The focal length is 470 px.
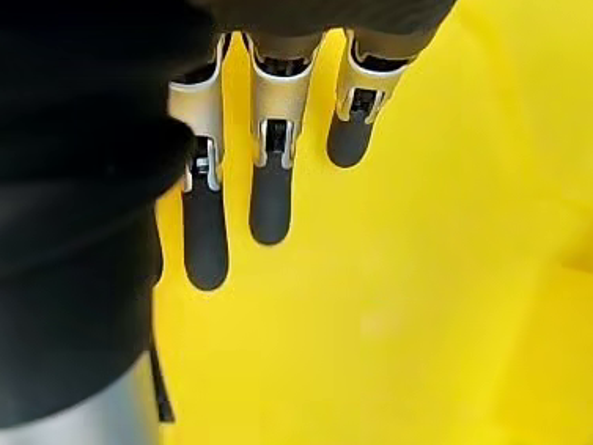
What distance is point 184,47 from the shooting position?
0.06 meters

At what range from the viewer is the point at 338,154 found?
0.17 metres

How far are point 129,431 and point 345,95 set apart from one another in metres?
0.11

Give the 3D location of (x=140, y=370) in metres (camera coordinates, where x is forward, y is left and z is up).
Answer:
(0.070, 0.023, -0.022)

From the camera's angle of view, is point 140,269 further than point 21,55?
Yes

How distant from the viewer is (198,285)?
156mm

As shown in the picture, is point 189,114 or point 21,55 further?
point 189,114

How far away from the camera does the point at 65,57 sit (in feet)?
0.15

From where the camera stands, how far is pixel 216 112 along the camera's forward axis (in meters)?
0.13

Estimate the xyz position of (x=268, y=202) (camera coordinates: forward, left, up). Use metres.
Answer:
(0.158, 0.010, 0.007)

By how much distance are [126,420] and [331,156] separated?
0.393 feet

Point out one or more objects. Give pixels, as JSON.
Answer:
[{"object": "lid", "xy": [417, 318]}]

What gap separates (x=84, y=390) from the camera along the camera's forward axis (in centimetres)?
6.3

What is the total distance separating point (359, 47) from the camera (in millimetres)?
114

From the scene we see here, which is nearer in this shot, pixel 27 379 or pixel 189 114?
pixel 27 379

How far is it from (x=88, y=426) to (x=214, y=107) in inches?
3.37

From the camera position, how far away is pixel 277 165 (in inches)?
5.89

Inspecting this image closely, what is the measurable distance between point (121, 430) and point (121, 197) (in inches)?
1.44
